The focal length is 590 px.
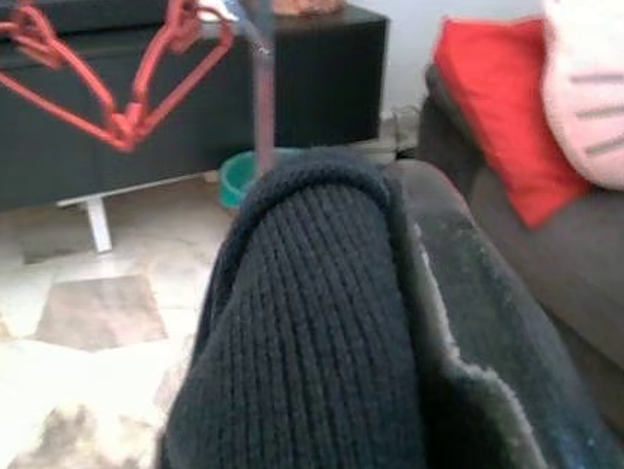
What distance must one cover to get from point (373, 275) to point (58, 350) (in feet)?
4.175

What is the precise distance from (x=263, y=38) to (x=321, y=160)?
68.1cm

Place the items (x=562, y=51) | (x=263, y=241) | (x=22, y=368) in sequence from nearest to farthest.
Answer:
(x=263, y=241), (x=562, y=51), (x=22, y=368)

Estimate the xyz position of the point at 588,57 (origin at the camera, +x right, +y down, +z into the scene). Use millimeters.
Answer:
(402, -259, 877)

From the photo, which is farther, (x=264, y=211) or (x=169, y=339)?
(x=169, y=339)

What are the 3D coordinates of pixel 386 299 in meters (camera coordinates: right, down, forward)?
(0.008, 0.007, 0.062)

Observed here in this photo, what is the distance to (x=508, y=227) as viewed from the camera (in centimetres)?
105.5

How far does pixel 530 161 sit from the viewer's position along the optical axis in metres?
0.964

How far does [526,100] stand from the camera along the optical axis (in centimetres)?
95.8

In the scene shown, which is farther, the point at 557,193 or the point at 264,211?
the point at 557,193

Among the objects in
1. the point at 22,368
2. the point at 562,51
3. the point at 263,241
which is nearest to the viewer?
the point at 263,241

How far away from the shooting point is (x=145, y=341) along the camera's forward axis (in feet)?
4.038

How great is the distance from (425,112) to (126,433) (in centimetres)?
84.4

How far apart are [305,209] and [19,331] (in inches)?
53.02

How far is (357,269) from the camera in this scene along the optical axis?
63 millimetres

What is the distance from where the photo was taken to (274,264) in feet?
0.211

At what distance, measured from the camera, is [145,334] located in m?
1.247

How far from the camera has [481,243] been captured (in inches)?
2.84

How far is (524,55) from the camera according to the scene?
983 mm

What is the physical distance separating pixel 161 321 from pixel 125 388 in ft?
0.630

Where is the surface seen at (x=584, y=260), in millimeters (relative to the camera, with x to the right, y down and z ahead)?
(418, 40, 942)
